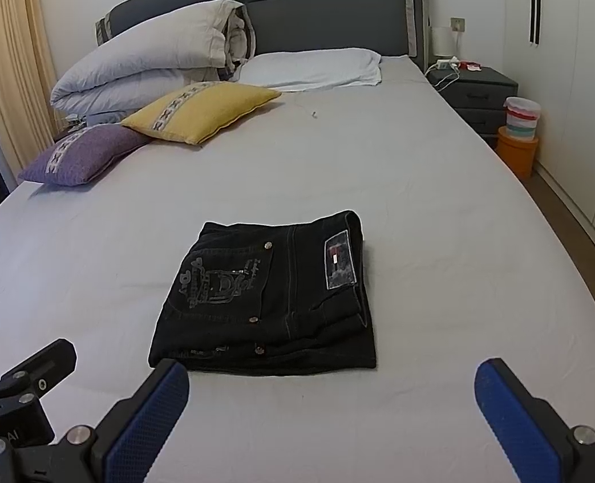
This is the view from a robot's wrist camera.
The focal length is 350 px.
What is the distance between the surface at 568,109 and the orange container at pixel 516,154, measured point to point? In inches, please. It's about 16.0 in.
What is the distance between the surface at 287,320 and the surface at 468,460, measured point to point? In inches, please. It's about 9.4 in.
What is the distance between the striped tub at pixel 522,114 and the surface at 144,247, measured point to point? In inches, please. It's about 72.8 in.
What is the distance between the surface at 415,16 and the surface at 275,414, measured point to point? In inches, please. It's about 86.0 in.
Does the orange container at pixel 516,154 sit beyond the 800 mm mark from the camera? Yes.
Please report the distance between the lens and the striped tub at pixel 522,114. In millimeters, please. 1504 mm, roughly.
